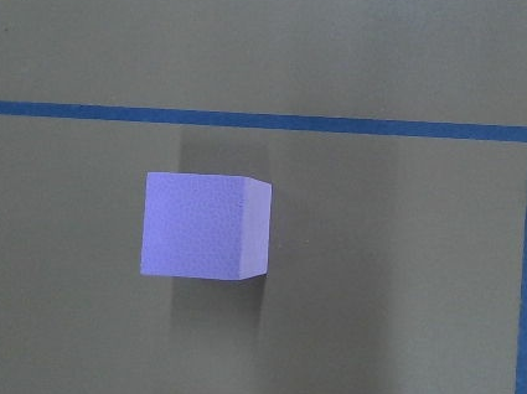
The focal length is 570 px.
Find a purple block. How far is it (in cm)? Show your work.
Position in the image: (206, 221)
Edge pixels: (144, 222), (268, 230)
Span in pixels = √((268 - 144)² + (230 - 222)²) = 124 px
Real span ≈ 7.9 cm
Depth = focal length × real span / span in pixels = 570 × 7.9 / 124 = 36.3 cm
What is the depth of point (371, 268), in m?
0.382
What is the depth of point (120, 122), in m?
0.405
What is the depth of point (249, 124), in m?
0.394
